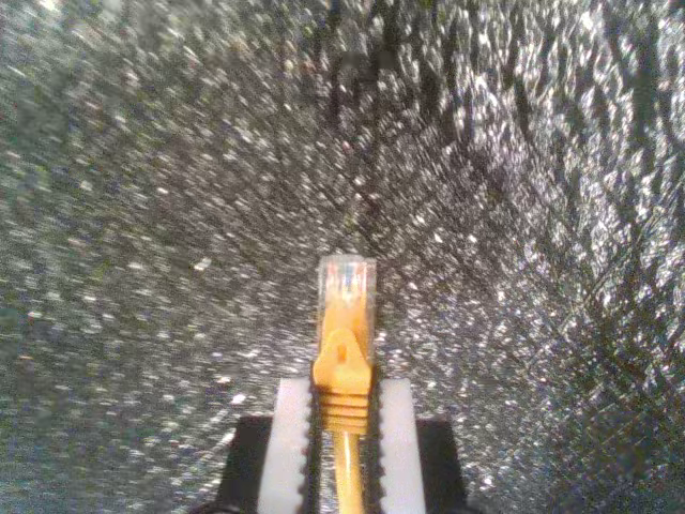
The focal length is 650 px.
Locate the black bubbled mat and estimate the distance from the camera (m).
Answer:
(161,214), 0.226 m

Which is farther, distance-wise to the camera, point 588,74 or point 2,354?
point 2,354

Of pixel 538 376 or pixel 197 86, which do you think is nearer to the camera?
pixel 197 86

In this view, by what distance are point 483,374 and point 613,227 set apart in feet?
0.23

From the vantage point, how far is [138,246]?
0.23 metres

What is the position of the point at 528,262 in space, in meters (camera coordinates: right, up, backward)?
(0.063, -0.003, -0.233)

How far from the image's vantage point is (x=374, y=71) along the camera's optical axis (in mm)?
213

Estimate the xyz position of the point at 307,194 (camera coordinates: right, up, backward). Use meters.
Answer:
(-0.015, 0.021, -0.225)

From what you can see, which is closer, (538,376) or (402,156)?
(402,156)

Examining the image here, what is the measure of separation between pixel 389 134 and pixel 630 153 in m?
0.08

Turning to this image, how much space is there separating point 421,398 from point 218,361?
0.08 meters

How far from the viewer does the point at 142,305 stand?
23.5cm

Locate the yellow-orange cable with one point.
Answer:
(343, 369)

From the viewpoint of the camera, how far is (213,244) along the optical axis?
23.0 centimetres

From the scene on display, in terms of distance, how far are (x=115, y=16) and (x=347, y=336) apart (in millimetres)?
140

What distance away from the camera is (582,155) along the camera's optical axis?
0.22 meters

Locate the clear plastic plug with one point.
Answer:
(347, 287)

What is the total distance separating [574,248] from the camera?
0.23 m

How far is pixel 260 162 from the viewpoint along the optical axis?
0.22 metres

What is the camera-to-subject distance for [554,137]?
0.719ft
